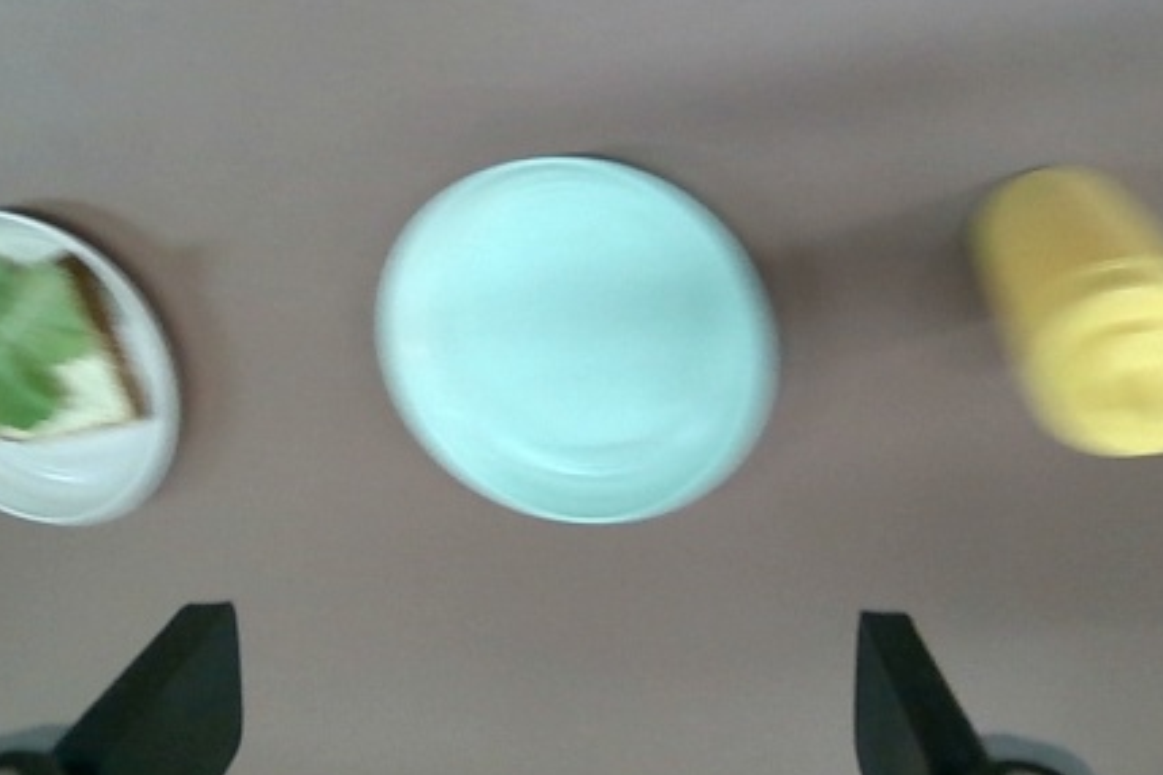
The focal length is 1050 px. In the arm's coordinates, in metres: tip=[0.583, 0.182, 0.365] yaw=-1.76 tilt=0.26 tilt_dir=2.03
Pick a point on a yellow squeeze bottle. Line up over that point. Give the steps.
Yellow squeeze bottle: at (1137, 353)
Spot straight below the gripper: (757, 172)
Gap right in the picture ≈ 0.134 m
Gap up in the picture ≈ -0.019 m
Picture right, in the arm's axes = (cos(yaw), sin(yaw)) = (cos(-1.76), sin(-1.76)) = (-0.188, -0.982)
Picture up, in the arm's axes = (-sin(yaw), cos(yaw)) = (0.982, -0.188)
Move = gap right × picture right + gap up × picture up = 0.134 × (-0.188, -0.982) + (-0.019) × (0.982, -0.188) = (-0.044, -0.128) m
Goal = tip + move = (0.583, 0.182) + (-0.044, -0.128) = (0.539, 0.054) m
Distance to move = √((-0.044)² + (-0.128)²) = 0.135 m
Lined up already (within 0.02 m)? 0.135 ≥ 0.02, so no
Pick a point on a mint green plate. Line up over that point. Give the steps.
Mint green plate: at (576, 334)
Spot straight below the gripper: (757, 172)
Gap right in the picture ≈ -0.092 m
Gap up in the picture ≈ -0.088 m
Picture right, in the arm's axes = (cos(yaw), sin(yaw)) = (cos(-1.76), sin(-1.76)) = (-0.188, -0.982)
Picture up, in the arm's axes = (-sin(yaw), cos(yaw)) = (0.982, -0.188)
Move = gap right × picture right + gap up × picture up = -0.092 × (-0.188, -0.982) + (-0.088) × (0.982, -0.188) = (-0.069, 0.107) m
Goal = tip + move = (0.583, 0.182) + (-0.069, 0.107) = (0.514, 0.289) m
Distance to move = √((-0.069)² + 0.107²) = 0.127 m
Lined up already (within 0.02 m)? 0.127 ≥ 0.02, so no
